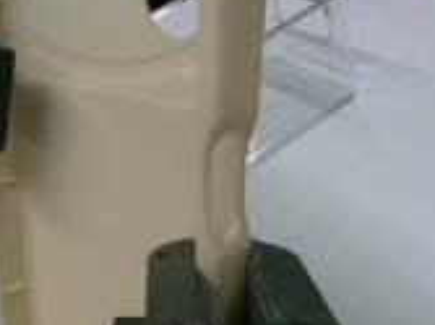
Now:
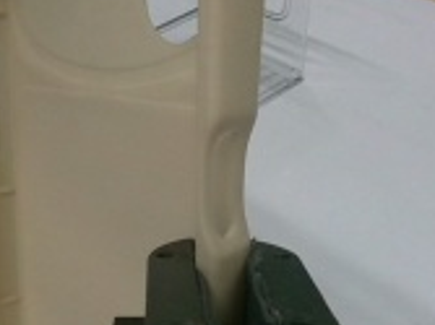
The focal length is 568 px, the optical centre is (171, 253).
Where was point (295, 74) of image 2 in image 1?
[345, 93]
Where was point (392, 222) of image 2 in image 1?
[429, 232]
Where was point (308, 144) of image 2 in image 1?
[355, 161]
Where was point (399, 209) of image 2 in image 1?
out of view
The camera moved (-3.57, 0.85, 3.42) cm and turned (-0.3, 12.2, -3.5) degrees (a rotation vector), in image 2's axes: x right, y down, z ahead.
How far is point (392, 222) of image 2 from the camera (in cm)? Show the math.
In image 1: (429, 232)
Lens distortion: small
Corrected for the turn = (429, 232) rotated by (0.3, -12.2, 3.5) degrees = (295, 242)
Parallax in x = 295 - 392 = -97 px
Pixels from centre = 295 - 171 = 124 px
Depth = (focal length · move right - pixels from centre · move ahead) / parallax = (568 · (-3.57) - 124 · 3.42) / (-97) = (-2027.76 - 424.08) / (-97) = -2451.84 / (-97) = 25.3 cm
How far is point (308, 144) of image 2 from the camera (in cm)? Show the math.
In image 1: (355, 161)
Lens distortion: small
Corrected for the turn = (355, 161) rotated by (0.3, -12.2, 3.5) degrees = (233, 169)
Parallax in x = 233 - 308 = -75 px
Pixels from centre = 233 - 171 = 62 px
Depth = (focal length · move right - pixels from centre · move ahead) / parallax = (568 · (-3.57) - 62 · 3.42) / (-75) = (-2027.76 - 212.04) / (-75) = -2239.8 / (-75) = 29.9 cm
